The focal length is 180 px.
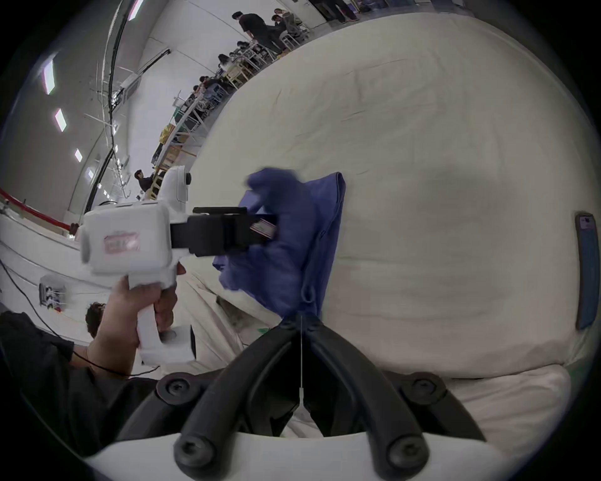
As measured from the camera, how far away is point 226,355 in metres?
0.316

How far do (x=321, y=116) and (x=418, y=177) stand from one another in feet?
0.860

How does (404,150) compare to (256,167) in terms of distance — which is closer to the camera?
(404,150)

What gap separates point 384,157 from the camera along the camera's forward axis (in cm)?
22.5

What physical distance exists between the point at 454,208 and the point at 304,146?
0.295 metres

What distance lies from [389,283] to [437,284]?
0.056m

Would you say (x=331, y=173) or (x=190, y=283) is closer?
(x=331, y=173)

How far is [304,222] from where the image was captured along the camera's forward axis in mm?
226

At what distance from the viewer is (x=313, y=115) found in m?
0.353

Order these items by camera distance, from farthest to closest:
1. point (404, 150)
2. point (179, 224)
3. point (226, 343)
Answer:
point (226, 343), point (404, 150), point (179, 224)

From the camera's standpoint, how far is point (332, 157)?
11.16 inches

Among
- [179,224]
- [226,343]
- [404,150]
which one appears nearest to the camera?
[179,224]

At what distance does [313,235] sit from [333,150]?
0.165 m

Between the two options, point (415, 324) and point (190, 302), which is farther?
point (190, 302)

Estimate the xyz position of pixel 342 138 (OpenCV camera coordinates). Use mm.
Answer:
(75, -183, 281)

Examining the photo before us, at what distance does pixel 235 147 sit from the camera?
0.577 m

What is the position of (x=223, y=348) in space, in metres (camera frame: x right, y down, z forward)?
(-0.170, 0.239, 0.328)

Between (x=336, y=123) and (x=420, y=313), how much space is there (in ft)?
1.138

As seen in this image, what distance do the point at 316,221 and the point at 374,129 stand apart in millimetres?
190

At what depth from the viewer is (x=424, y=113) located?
7.60 inches

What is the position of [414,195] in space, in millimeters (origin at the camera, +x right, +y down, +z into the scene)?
(142, -56, 188)

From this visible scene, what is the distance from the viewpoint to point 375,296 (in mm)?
188

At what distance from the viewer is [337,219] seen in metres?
0.241
